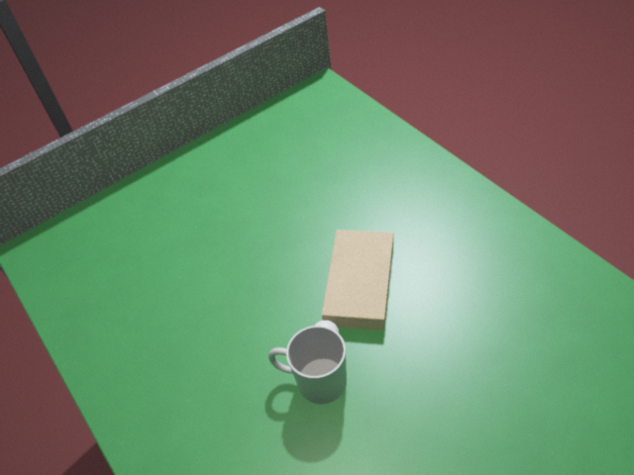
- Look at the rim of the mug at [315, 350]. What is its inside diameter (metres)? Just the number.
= 0.078
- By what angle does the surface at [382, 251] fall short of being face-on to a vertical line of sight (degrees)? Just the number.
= 0
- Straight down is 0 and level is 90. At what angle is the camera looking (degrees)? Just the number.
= 40
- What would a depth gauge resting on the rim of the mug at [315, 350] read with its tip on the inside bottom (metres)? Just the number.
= 0.084
